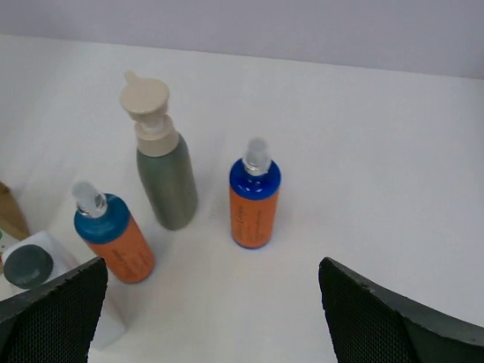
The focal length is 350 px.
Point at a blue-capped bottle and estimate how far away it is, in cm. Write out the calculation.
Location: (256, 178)
Edge pixels: (230, 192), (278, 192)
Size in the image = 278 - 230 = 48 px
Real size: about 5.0 cm
Distance from the camera = focal length * real size / size in the image = 350 * 5.0 / 48 = 36.5 cm
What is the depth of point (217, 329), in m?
0.419
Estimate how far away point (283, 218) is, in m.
0.489
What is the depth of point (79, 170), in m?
0.550
